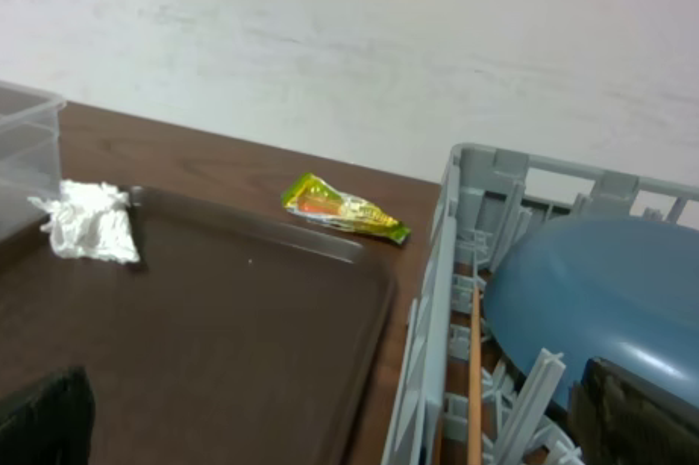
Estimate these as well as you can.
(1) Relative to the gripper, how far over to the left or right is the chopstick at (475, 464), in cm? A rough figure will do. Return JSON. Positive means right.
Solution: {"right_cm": 8}
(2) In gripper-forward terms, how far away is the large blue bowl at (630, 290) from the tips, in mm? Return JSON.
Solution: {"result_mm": 153}
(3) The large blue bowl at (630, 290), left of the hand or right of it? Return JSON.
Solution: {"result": "right"}
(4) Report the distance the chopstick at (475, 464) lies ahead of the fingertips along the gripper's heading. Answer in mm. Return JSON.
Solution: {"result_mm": 103}
